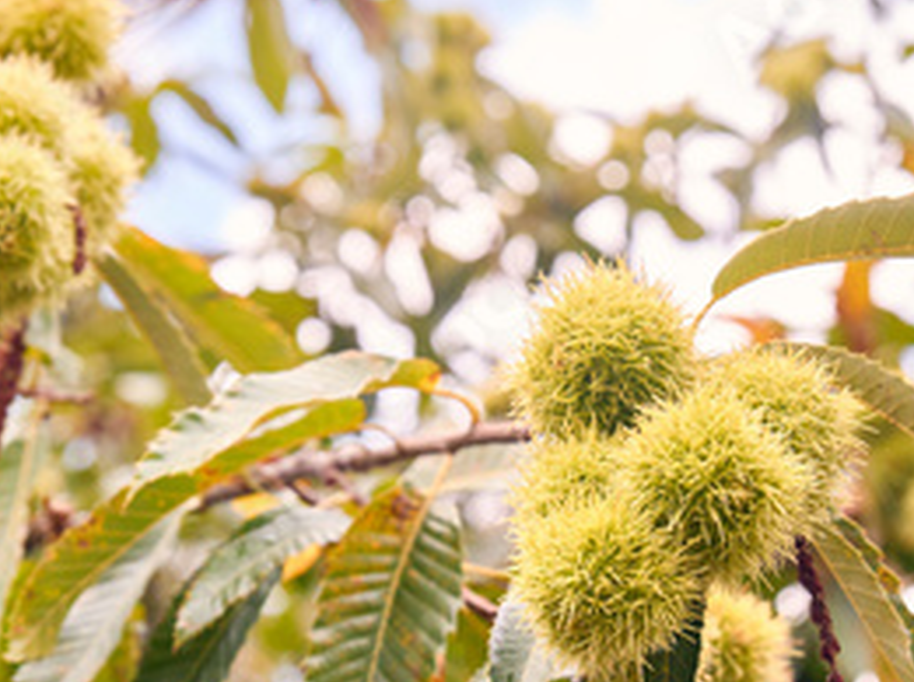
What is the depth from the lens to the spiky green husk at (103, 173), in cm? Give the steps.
Opposite edges: (80, 112), (113, 238)
Real size parallel to the image plane ≈ 4.1 cm
Size in pixels = √((113 − 80)² + (238 − 112)²) = 130 px
Focal length ≈ 1970 px
Distance from the camera = focal length × real size / size in pixels = 1970 × 4.1 / 130 = 62.1 cm
